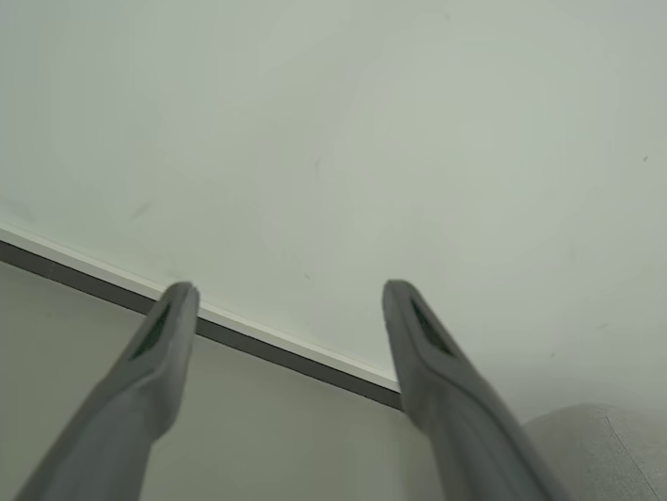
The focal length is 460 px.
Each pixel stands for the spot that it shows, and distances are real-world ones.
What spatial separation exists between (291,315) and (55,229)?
0.413 metres

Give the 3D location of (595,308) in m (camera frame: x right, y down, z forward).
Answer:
(0.450, 0.101, 0.836)

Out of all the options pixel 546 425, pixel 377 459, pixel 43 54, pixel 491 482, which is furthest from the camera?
pixel 377 459

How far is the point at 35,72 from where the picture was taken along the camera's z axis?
1.838 ft

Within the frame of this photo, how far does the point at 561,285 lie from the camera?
0.806 meters

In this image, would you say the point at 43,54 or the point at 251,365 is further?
the point at 251,365

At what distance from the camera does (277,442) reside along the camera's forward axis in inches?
28.29

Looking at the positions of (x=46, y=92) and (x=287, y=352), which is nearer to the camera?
(x=46, y=92)

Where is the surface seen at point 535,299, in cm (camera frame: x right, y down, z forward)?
(34.2, 8.5, 81.7)

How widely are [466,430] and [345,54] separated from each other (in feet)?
1.923

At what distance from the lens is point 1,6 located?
1.699ft

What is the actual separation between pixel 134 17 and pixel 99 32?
0.169ft

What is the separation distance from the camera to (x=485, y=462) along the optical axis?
69 mm

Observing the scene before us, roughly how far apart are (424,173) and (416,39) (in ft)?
0.599

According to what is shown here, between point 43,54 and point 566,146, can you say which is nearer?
point 43,54

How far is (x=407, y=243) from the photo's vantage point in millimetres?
742

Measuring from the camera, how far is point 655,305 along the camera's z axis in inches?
33.13

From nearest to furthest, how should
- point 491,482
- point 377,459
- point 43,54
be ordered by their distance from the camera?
1. point 491,482
2. point 43,54
3. point 377,459

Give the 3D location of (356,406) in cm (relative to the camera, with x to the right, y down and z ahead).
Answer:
(4.2, 29.9, 88.1)

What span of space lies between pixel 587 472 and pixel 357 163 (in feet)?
1.593

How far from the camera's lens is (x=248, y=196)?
0.678 metres

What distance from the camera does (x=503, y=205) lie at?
0.721 m

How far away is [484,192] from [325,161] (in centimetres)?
24.0
